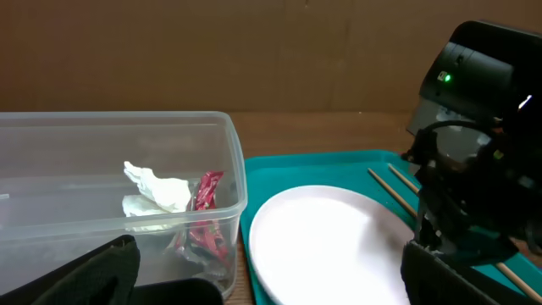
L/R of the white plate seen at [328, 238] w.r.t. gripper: Right
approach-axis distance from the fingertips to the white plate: 6.5 in
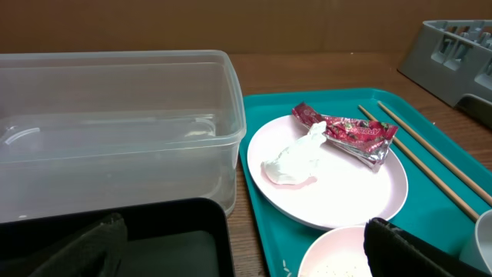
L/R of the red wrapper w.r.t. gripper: Right
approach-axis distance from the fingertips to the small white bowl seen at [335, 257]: 2.6 in
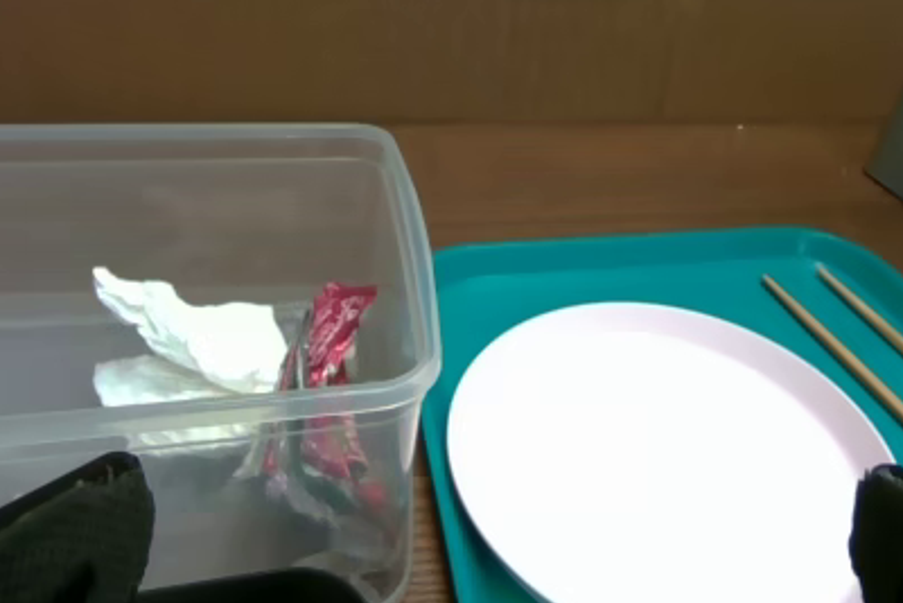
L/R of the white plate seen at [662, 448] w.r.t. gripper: Right
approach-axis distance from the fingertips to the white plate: 6.9 in
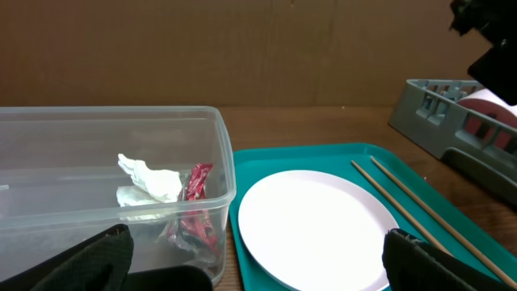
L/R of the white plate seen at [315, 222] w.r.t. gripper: Right
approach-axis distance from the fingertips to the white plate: 6.8 in
